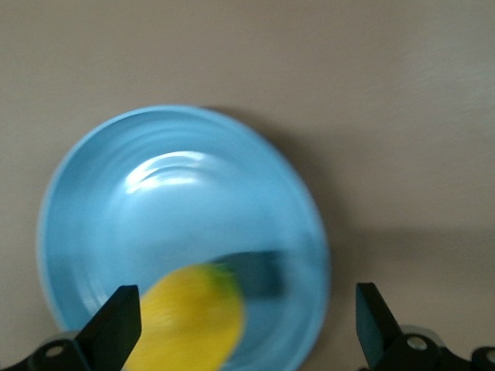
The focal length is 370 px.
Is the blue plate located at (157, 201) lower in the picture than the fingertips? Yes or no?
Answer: no
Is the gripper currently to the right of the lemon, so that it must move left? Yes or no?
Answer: yes
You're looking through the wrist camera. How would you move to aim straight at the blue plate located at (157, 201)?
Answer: 2.6 in left, 0.7 in up
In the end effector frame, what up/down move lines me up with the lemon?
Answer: 1.2 in down
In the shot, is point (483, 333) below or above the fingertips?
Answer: below
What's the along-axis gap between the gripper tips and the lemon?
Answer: around 0.9 in
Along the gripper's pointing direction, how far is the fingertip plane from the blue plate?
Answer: around 3.5 in
